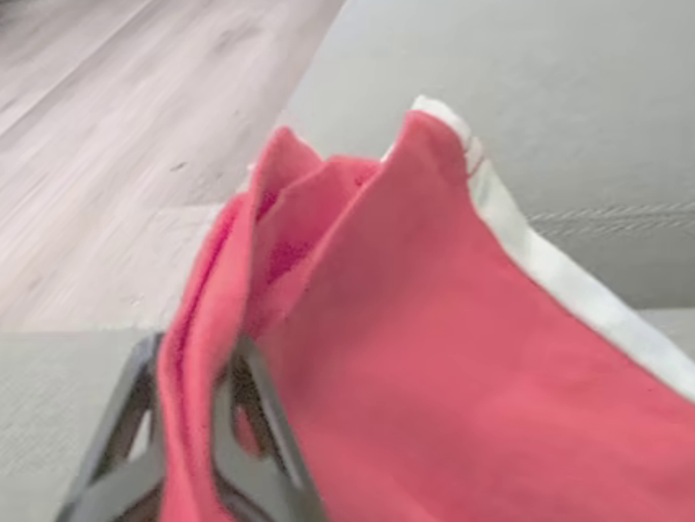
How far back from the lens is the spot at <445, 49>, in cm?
57 centimeters
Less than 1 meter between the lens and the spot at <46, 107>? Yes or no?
no
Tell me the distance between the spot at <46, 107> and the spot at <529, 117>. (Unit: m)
1.65 meters
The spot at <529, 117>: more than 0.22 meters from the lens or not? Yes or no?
yes
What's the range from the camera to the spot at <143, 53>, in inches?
79 inches
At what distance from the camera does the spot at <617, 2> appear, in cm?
55 centimeters
